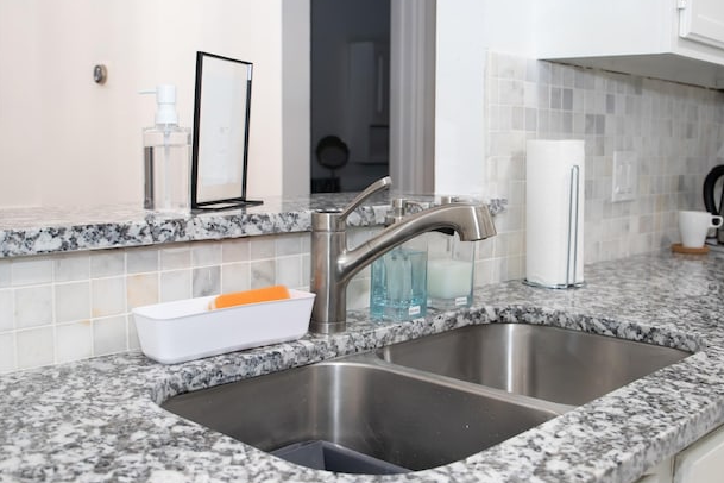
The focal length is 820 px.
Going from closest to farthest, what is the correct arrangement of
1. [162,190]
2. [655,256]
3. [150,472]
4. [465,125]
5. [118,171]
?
[150,472]
[162,190]
[465,125]
[655,256]
[118,171]

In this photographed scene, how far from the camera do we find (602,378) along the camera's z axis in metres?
1.36

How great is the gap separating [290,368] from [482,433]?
0.88 feet

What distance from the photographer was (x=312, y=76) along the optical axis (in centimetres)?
259

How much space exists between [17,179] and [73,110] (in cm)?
32

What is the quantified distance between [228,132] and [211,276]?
250mm

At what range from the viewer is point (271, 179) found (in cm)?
232

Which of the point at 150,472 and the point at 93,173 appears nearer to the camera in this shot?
the point at 150,472

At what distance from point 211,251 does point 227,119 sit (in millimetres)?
232

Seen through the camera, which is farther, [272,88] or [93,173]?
[93,173]

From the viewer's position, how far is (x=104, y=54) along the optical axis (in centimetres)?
288

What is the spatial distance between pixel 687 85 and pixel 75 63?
81.7 inches

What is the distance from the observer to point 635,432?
813 millimetres

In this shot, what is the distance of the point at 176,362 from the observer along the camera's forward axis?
3.35 feet

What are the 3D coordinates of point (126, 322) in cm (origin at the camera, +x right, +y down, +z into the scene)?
(-31, 11, 107)

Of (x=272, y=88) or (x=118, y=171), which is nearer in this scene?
(x=272, y=88)

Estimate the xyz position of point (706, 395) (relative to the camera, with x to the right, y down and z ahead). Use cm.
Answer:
(39, 18, 94)

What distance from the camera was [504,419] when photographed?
41.5 inches

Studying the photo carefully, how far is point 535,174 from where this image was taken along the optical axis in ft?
5.30

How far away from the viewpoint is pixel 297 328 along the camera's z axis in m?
1.14

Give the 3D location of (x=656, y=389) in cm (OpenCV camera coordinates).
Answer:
(34, 17, 95)

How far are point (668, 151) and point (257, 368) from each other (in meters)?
1.60

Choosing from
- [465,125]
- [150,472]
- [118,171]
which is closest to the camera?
[150,472]
